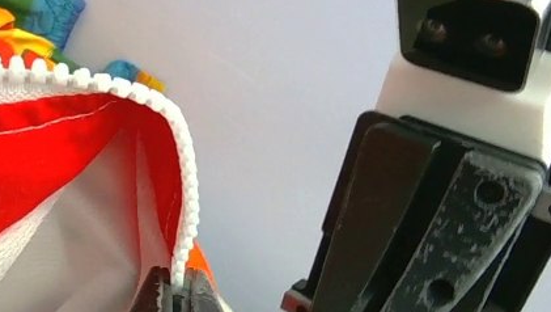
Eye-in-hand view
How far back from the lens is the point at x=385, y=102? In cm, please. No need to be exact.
21 cm

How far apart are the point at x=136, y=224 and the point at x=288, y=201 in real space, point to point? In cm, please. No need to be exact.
52 cm

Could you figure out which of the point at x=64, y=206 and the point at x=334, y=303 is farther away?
the point at x=334, y=303

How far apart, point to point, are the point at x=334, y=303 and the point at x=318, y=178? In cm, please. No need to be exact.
47 cm

